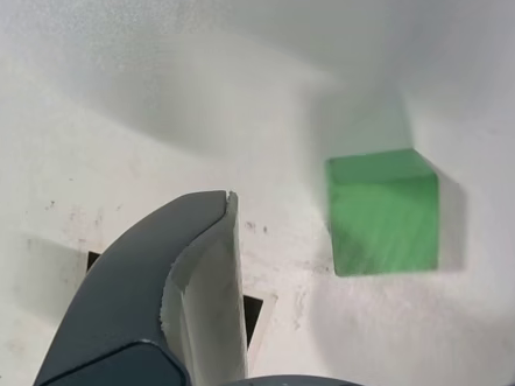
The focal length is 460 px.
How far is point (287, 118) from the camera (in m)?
0.202
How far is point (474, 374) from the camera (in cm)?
24.3
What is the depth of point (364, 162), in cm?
19.3
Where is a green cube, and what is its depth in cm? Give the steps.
Pixel: (383, 195)
Endpoints: (330, 216), (438, 208)
Size in pixels = √((438 − 330)² + (216 − 208)²) = 108 px
Physical size ≈ 4.0 cm
Depth = focal length × physical size / size in pixels = 460 × 4.0 / 108 = 17.0 cm
